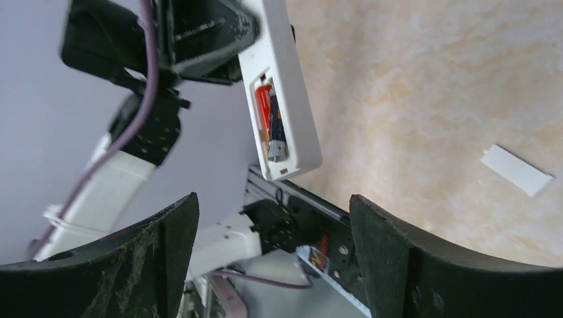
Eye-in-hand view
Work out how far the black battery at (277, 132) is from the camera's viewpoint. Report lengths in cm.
15.7 cm, roughly.
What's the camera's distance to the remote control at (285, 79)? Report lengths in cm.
That's 15.8 cm.
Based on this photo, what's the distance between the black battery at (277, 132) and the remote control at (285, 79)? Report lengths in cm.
It comes to 3.0 cm.
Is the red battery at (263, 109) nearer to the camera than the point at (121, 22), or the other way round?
The red battery at (263, 109) is nearer.
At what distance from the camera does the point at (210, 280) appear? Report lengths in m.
It's roughly 0.844 m from the lens.
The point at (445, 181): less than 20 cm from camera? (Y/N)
N
